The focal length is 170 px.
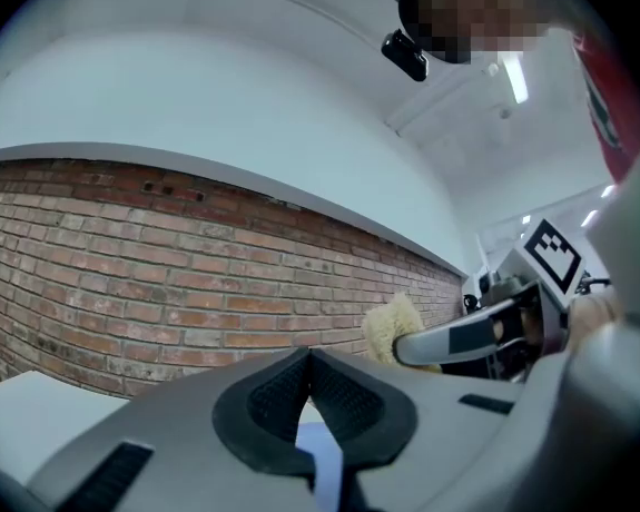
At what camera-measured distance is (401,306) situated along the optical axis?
0.456 ft

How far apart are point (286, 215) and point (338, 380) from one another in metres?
0.680

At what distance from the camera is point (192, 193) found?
1.610ft

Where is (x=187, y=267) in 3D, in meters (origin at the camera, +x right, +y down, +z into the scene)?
(-0.410, 0.032, 0.434)

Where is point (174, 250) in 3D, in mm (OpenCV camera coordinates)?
(-454, -22, 421)

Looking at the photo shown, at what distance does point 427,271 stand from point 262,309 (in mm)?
1449

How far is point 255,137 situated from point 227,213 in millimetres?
309

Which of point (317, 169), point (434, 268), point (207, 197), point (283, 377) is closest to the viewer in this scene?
point (283, 377)

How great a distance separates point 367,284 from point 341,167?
1.998ft

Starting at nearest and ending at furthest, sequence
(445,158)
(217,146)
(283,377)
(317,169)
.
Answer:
(283,377) → (217,146) → (317,169) → (445,158)

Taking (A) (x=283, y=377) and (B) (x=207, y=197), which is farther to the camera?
(B) (x=207, y=197)

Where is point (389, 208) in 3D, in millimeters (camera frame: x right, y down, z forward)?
(399, -275, 932)

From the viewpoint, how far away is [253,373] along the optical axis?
63mm

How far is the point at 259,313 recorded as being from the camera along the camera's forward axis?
1.733 feet

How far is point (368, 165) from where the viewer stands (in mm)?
957

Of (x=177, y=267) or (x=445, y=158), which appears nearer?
(x=177, y=267)

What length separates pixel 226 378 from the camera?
5.6 centimetres

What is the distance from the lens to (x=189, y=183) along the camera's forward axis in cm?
49.2

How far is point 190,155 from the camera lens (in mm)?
389

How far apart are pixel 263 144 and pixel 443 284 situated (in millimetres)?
1994

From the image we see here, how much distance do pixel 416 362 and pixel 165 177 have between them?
0.803 metres

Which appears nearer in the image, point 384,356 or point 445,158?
point 384,356

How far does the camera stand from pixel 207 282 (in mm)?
459
